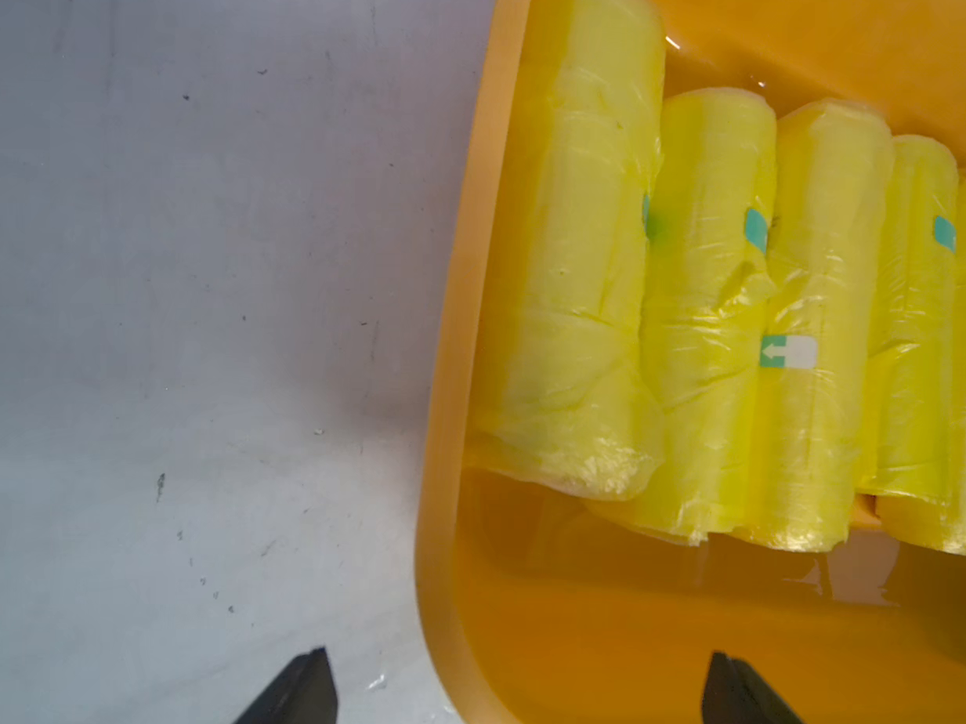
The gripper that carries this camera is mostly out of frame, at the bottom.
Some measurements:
Input: What advance is still needed to bring the fingertips level with the yellow roll seen at (564, 421)?
A. 1.1 in
B. 2.1 in
C. 0.3 in
D. 0.5 in
Output: B
Input: Sideways and up-down adjustment to point the claw at the yellow roll seen at (564, 421)?
A. 0.2 in to the right and 0.9 in down
B. 0.2 in to the right and 0.9 in up
Output: B
